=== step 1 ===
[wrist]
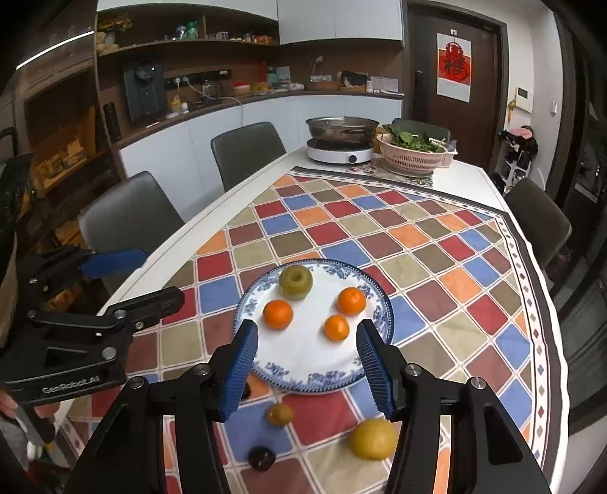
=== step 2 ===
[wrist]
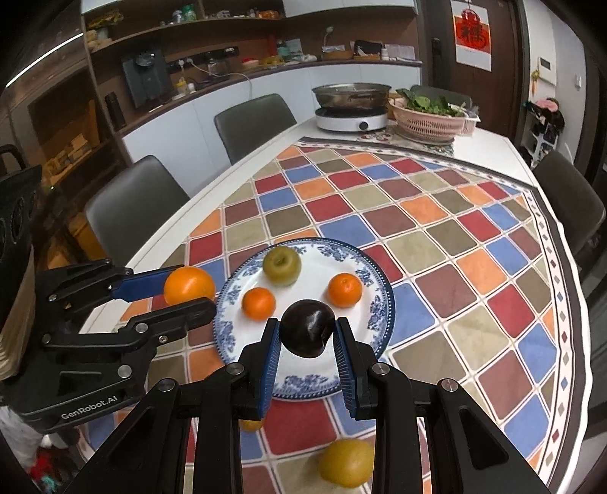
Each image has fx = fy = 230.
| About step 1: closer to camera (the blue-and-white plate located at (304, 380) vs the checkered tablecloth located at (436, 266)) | The blue-and-white plate |
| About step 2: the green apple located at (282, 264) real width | 1.9 inches |
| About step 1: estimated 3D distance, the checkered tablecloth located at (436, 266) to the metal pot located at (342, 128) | 19.9 inches |
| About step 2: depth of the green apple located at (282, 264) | 10.8 inches |
